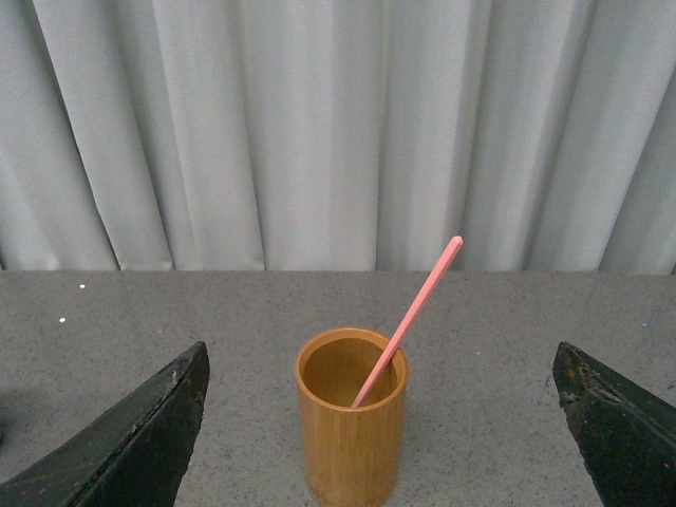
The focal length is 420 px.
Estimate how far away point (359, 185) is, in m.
0.571
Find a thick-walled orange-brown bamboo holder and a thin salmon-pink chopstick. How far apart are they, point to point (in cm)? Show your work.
Thick-walled orange-brown bamboo holder: pixel (351, 444), depth ≈ 28.4 cm
Thin salmon-pink chopstick: pixel (451, 250), depth ≈ 28.9 cm
Difference in the image plane ≈ 14.8 cm
Depth difference = 28.9 - 28.4 = 0.5 cm
Straight-line distance = √(difference in the image plane² + depth difference²) = √(14.8² + 0.5²) = 14.8 cm
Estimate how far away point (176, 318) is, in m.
0.541
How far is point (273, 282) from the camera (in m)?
0.607
